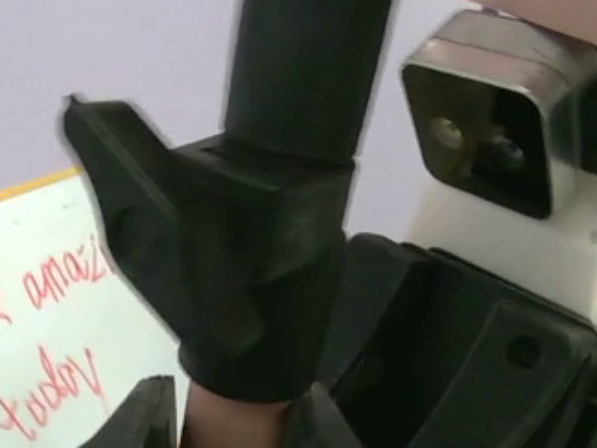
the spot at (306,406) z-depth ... 11.9 centimeters.
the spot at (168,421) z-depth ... 11.7 centimeters.
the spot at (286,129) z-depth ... 10.1 centimeters.
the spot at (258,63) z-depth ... 10.0 centimeters.
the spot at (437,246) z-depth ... 19.9 centimeters.
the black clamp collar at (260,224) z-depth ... 9.6 centimeters.
